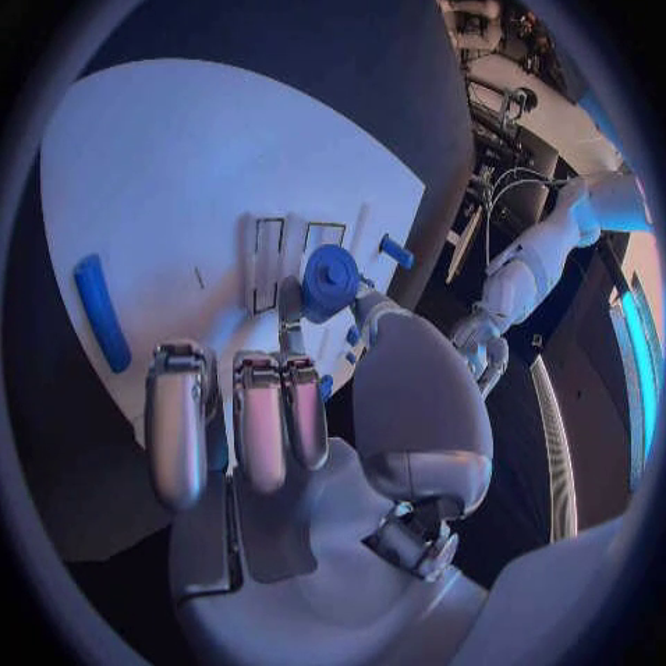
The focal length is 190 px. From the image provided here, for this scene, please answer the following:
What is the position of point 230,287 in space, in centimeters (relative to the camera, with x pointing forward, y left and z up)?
(11.4, 6.9, 2.4)

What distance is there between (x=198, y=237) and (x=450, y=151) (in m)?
0.426

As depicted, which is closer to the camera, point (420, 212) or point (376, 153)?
point (376, 153)

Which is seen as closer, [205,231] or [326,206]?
[205,231]

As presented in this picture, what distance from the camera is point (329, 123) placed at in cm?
10.1

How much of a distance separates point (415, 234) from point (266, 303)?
0.993ft

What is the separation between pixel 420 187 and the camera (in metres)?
0.239

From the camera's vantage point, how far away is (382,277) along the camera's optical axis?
288mm

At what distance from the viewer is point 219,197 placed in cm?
8.1

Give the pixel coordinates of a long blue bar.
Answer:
(102, 312)

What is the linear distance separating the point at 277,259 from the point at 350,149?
0.094 metres

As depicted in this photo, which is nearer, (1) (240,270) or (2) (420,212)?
(1) (240,270)

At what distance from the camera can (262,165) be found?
0.089 meters

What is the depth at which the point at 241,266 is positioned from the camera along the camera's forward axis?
113mm

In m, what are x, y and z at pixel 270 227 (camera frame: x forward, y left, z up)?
(0.109, 0.039, 0.054)

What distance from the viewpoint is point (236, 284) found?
0.117m

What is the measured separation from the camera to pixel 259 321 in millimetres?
149

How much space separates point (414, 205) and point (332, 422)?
16.09 inches
